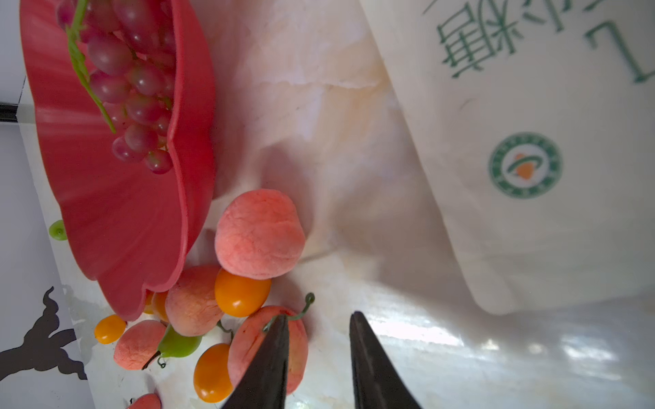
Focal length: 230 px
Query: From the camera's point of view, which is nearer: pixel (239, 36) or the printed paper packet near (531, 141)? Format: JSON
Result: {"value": "printed paper packet near (531, 141)"}
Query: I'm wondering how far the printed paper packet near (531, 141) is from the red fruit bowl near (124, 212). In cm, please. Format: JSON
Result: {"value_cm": 28.9}
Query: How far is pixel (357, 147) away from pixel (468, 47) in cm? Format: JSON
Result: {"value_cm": 4.9}
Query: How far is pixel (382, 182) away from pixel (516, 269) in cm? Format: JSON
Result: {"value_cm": 5.2}
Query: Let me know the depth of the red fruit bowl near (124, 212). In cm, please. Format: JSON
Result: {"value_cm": 21.7}
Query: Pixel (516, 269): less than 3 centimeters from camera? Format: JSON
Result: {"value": false}
